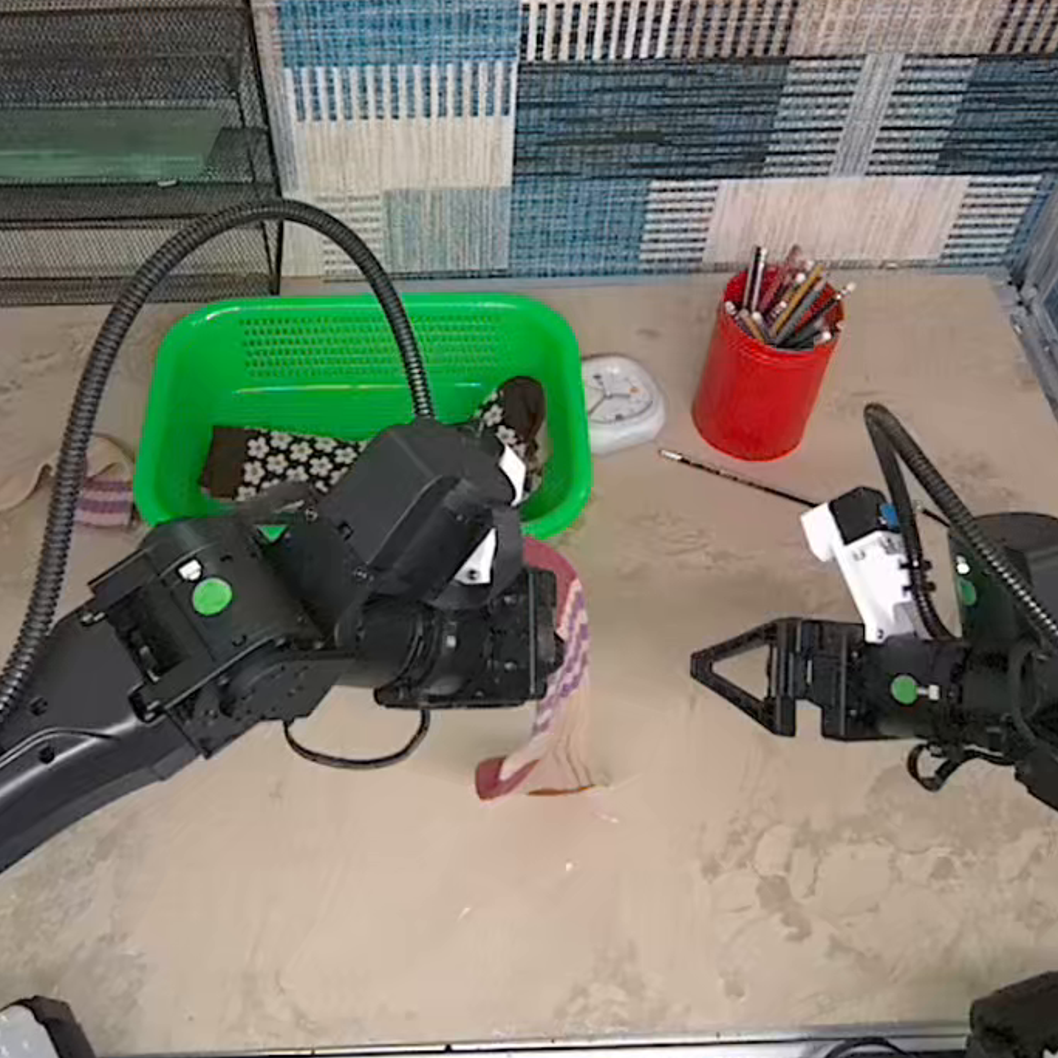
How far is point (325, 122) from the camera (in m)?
1.120
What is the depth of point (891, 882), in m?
0.851
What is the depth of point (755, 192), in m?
1.194
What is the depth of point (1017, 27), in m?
1.055
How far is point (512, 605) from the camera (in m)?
0.574
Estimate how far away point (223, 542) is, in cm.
46.7
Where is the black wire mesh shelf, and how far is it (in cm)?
(40, 130), 108.1 cm
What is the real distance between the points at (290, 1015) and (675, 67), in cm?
84.2
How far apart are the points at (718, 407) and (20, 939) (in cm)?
72.8
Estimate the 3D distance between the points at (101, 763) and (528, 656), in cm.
21.6
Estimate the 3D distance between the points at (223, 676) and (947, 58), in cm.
94.4
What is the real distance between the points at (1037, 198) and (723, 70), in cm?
38.1
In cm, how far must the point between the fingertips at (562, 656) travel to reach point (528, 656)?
10.8
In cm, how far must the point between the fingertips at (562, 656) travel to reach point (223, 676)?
27.8
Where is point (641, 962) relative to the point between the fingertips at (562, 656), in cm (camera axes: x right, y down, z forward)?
7.2, 24.7, 15.3
